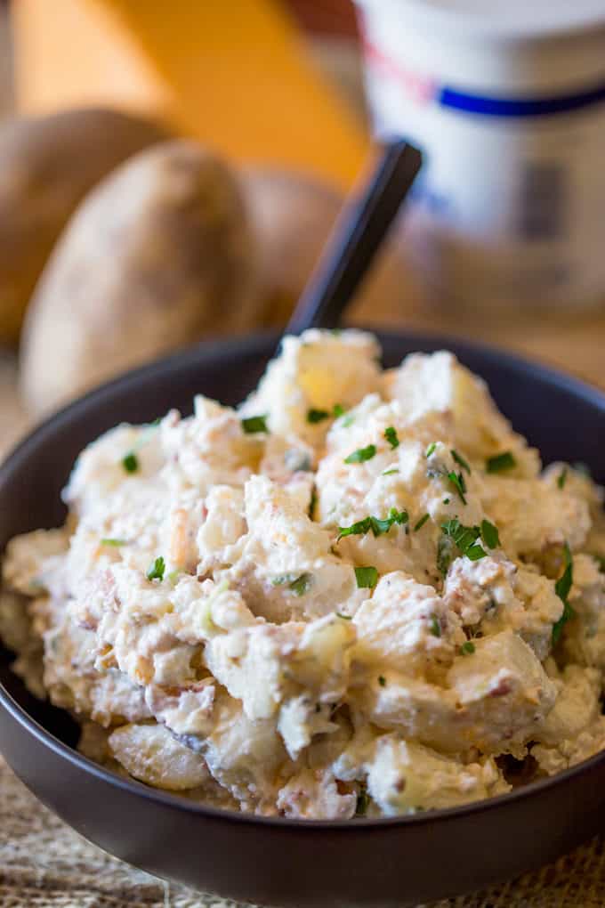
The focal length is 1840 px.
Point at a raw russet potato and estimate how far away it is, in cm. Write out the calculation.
Pixel: (141, 273)
Endpoints: (27, 401), (230, 173)
Apparent span = sqrt((230 - 27)^2 + (401 - 173)^2) = 305 px
Real span: about 9.6 cm
Depth = focal length * real span / apparent span = 1840 * 9.6 / 305 = 57.9 cm
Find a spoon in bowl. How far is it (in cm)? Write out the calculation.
Pixel: (353, 245)
Endpoints: (242, 398), (411, 145)
Apparent span = sqrt((411 - 242)^2 + (398 - 145)^2) = 304 px
Real span: about 8.2 cm
Depth = focal length * real span / apparent span = 1840 * 8.2 / 304 = 49.6 cm
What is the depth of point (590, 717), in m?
0.402
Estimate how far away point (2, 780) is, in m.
0.455
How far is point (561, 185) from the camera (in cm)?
59.0
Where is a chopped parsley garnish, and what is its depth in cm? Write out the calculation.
Pixel: (564, 594)
Endpoints: (557, 642), (567, 543)
Apparent span = sqrt((567 - 557)^2 + (642 - 543)^2) = 100 px
Real span: about 2.2 cm
Depth = focal length * real span / apparent span = 1840 * 2.2 / 100 = 40.5 cm
